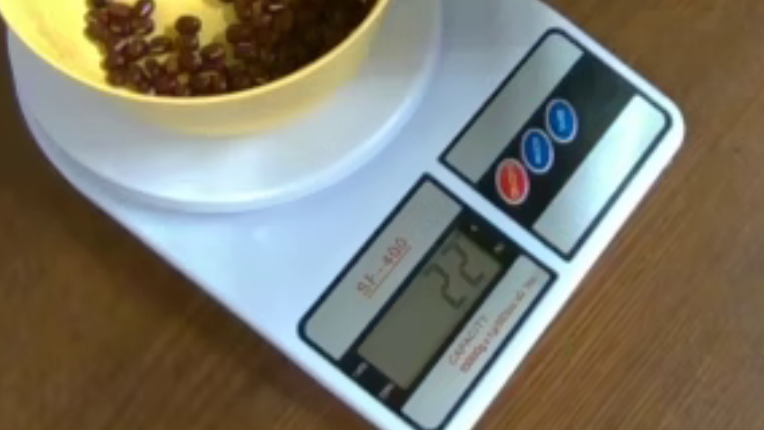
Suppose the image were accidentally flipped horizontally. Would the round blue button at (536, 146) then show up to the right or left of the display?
left
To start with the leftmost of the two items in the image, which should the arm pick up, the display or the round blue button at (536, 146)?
the display
